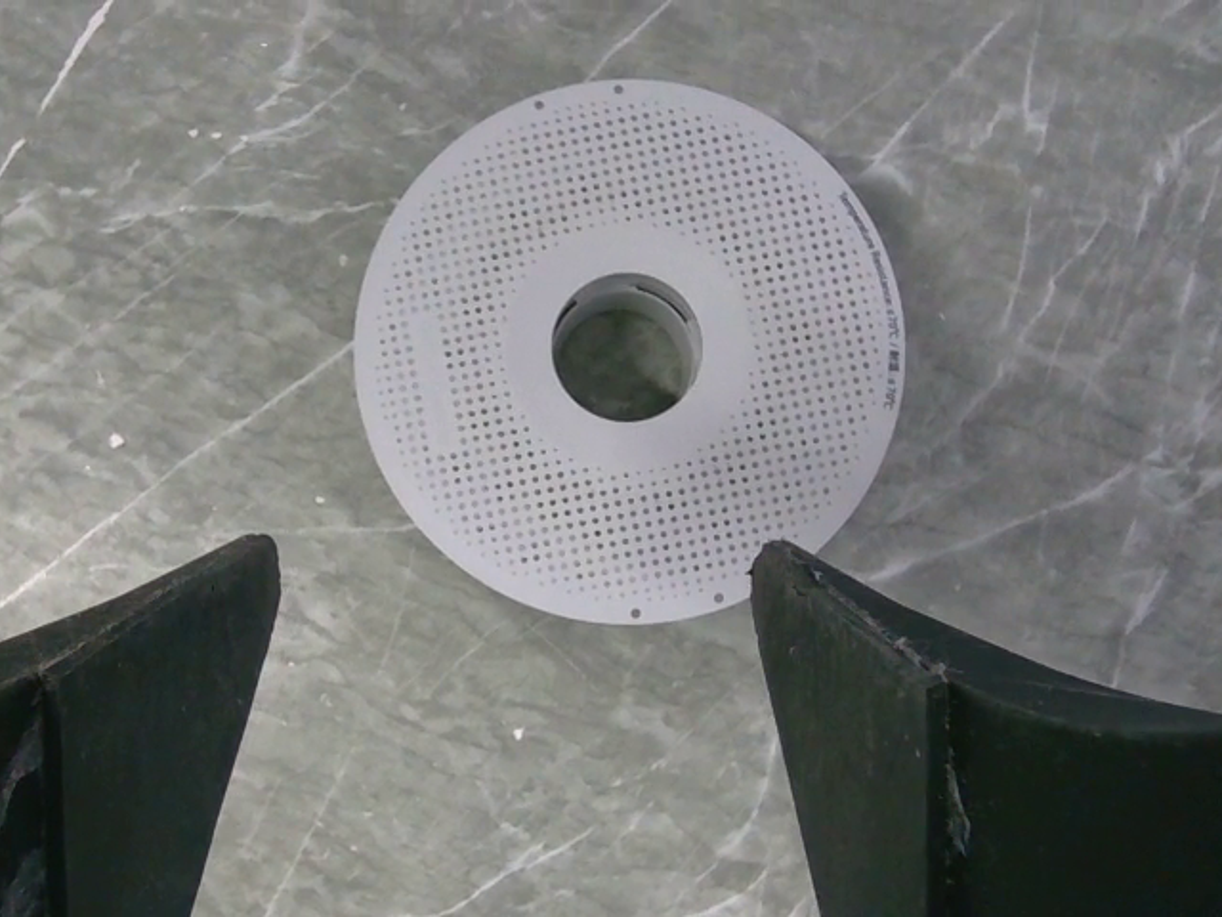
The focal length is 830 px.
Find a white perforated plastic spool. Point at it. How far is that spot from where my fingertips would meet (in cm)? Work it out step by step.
Where the fingertips would meet: pixel (513, 559), depth ≈ 14.9 cm
White perforated plastic spool: pixel (629, 176), depth ≈ 30.4 cm
Ahead = object depth - fingertip depth = 30.4 - 14.9 = 15.5 cm
Right of the fingertips ≈ 3.6 cm
Down from the fingertips ≈ -12.1 cm
Total distance = √(ahead² + right² + down²) = √(15.5² + 3.6² + (-12.1)²) = 20.0 cm
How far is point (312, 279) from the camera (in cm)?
37.5
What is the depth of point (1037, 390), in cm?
36.0
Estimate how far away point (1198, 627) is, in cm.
35.3
